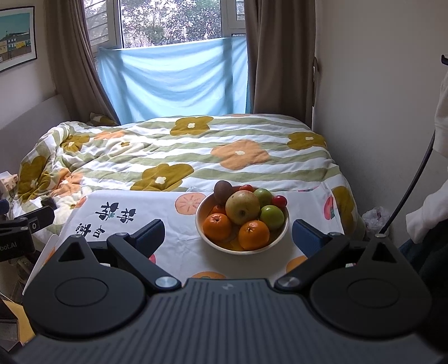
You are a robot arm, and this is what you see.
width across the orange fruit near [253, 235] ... 5.9 centimeters
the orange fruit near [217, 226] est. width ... 5.9 centimeters
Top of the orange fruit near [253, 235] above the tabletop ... 5.8 centimeters
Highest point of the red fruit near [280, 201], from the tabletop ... 5.5 centimeters
